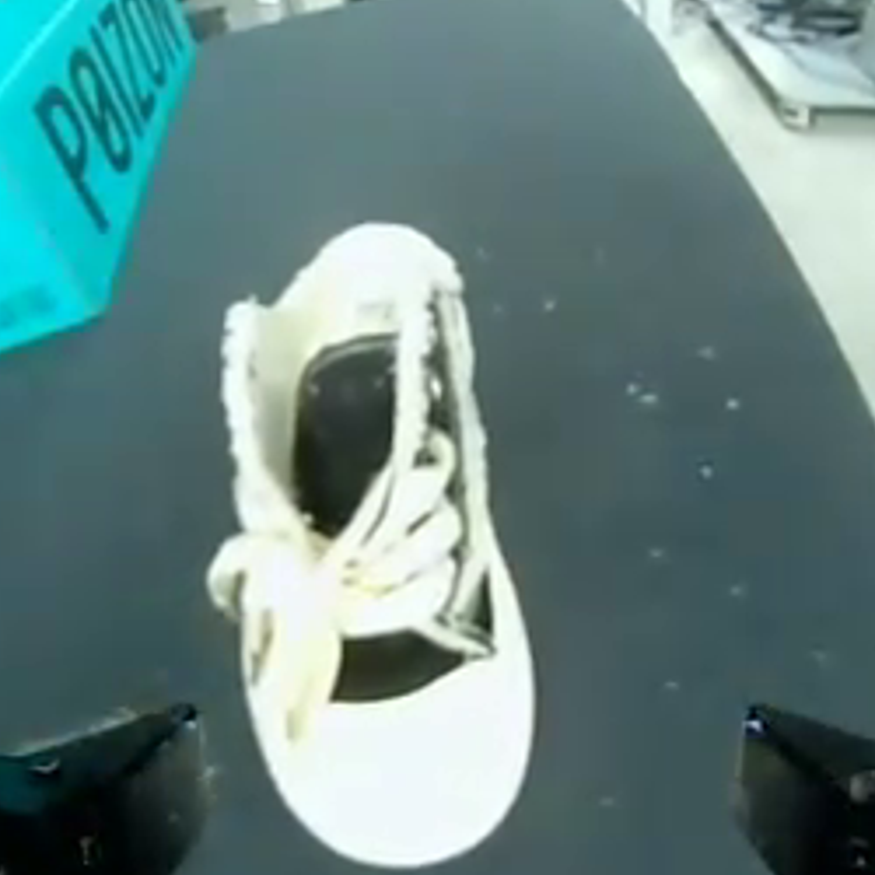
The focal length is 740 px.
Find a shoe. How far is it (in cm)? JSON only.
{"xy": [379, 554], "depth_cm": 20.6}
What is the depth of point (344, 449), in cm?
24.0
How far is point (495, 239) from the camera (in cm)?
39.0
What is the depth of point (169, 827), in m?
0.08
